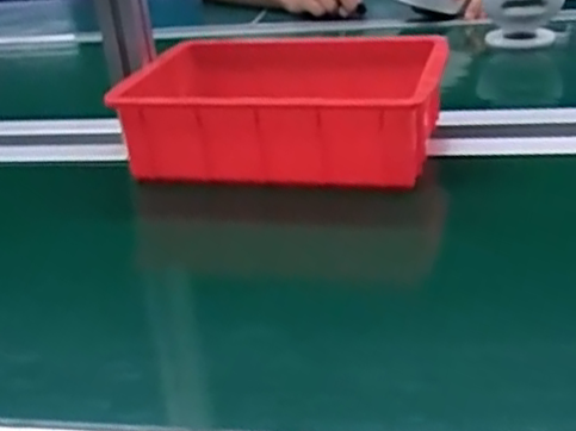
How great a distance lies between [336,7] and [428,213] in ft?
1.43

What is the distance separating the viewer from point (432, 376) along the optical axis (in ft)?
3.68

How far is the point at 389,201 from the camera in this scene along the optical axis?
0.99 metres

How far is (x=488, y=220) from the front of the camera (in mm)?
1151

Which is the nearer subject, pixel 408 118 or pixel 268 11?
pixel 408 118

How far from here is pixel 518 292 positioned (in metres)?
1.17

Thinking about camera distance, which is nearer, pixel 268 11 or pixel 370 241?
pixel 370 241

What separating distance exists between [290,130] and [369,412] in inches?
22.50

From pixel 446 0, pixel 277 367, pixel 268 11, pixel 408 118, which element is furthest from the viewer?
pixel 268 11

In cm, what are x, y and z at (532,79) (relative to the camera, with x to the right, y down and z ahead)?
(33.7, -18.8, 111.1)

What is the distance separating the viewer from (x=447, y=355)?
44.67 inches

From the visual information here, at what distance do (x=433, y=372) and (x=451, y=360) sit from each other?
0.03 metres

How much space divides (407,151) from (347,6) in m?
0.66

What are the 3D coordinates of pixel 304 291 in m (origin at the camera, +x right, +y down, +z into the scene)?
(0.021, 0.095, 1.016)

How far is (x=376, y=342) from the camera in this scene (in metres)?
1.11

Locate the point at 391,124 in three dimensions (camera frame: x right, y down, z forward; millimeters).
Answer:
(84, -74, 656)

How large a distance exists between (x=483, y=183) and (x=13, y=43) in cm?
78.1

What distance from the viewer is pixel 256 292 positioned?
3.288ft

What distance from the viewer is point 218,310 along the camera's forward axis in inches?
40.30

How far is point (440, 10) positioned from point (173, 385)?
671mm

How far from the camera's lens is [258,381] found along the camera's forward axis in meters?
1.10

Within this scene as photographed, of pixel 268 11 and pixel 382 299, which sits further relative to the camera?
pixel 268 11

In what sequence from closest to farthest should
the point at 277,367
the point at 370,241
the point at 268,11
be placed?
the point at 370,241 < the point at 277,367 < the point at 268,11
